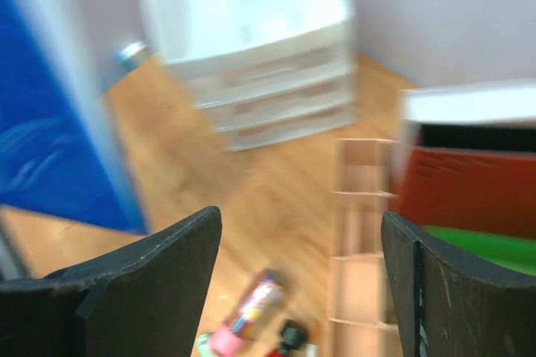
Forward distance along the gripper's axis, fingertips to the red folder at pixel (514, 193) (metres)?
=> 0.054 metres
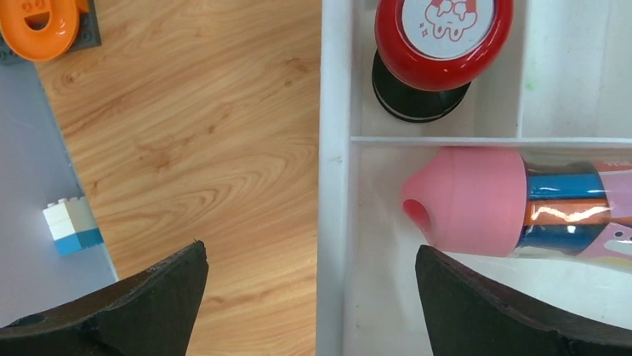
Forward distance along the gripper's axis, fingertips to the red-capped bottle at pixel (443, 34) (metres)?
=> 0.012 metres
